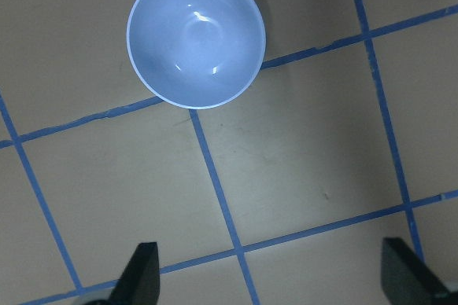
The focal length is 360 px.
[request] Determine if the bowl at (195, 27) is positioned left of the end effector. True or false?
[reply] true
[request] How far does the bowl at (195, 27) lie from the point of view of this shot? (in m) Digits only.
[reply] 0.451
[request] What is the up/down distance the TCP must travel in the tool frame to align with the bowl at (195, 27)? (in m) Digits only. Count up as positive.
[reply] 0.135
